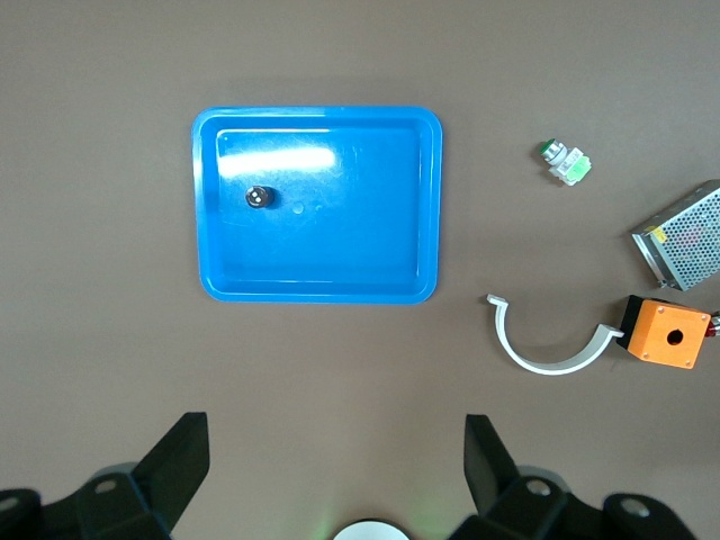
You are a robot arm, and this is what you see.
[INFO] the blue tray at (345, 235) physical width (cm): 33.3
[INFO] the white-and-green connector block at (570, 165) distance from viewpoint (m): 0.567
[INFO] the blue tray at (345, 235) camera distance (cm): 62.3
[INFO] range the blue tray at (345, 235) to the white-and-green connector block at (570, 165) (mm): 314
